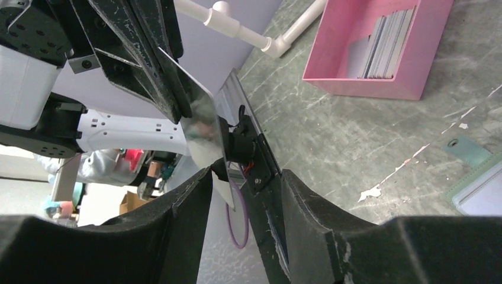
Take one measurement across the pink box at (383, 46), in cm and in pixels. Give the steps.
Actual size ≈ 16.2 cm
Edge pixels: (314, 42), (436, 50)
Size in pixels = √((436 - 314)² + (50 - 42)²) = 122 px
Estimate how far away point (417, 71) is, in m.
0.301
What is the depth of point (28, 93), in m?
0.315
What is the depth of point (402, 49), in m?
0.277
